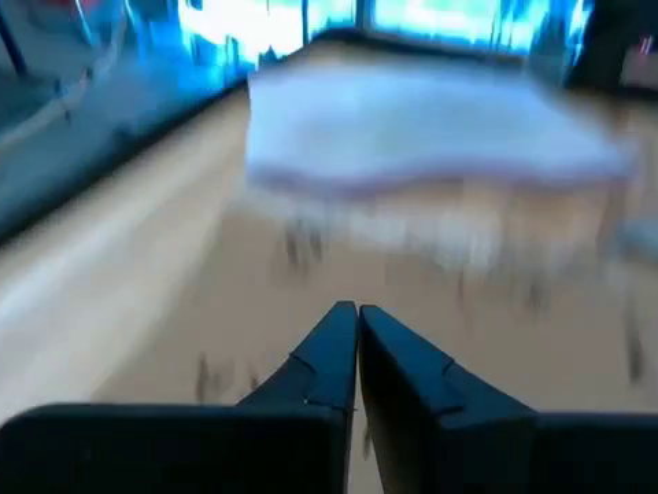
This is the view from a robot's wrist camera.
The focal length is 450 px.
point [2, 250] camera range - 0.305 m.
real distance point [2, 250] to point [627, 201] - 0.496 m.
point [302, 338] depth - 0.241 m.
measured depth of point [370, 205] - 0.361 m.
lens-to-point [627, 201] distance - 0.385 m.
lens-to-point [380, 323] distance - 0.093 m.
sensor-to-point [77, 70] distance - 2.864 m.
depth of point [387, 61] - 0.604 m.
